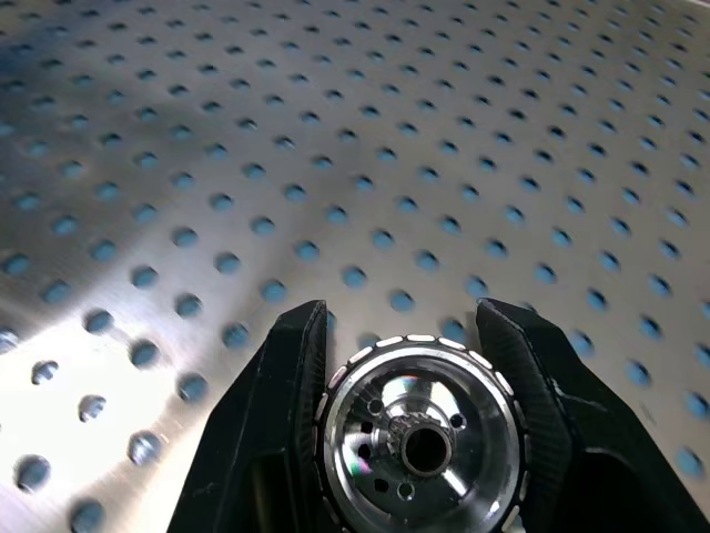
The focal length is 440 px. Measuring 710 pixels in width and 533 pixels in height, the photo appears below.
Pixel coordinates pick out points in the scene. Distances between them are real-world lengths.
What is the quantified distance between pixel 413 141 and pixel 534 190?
0.045 metres

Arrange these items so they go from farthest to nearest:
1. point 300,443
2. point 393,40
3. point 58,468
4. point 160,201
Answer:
1. point 393,40
2. point 160,201
3. point 58,468
4. point 300,443

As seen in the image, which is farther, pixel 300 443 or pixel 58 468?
pixel 58 468

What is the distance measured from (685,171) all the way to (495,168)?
7.4cm

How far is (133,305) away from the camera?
0.111 meters

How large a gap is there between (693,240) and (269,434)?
150 millimetres

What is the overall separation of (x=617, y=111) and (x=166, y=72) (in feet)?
0.586

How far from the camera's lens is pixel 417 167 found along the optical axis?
0.146m

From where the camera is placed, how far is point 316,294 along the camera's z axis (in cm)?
11.8

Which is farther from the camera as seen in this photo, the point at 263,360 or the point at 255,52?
the point at 255,52

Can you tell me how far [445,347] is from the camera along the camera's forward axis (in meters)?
0.085

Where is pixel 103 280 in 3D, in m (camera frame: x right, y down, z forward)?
(-0.066, 0.002, 0.114)

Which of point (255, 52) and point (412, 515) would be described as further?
point (255, 52)

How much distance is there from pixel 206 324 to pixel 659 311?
12.7cm

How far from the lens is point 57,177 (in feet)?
0.430

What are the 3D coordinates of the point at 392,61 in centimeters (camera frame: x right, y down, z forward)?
(1.7, -8.7, 17.7)

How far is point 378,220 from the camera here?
0.132m

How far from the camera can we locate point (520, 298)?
123 millimetres

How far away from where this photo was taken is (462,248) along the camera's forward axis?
0.130m

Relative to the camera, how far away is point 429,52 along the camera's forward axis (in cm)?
18.4

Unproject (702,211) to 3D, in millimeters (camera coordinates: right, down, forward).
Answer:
(121, -21, 147)

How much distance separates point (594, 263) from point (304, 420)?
0.106 metres

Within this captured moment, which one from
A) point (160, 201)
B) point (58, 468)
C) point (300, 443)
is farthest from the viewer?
point (160, 201)
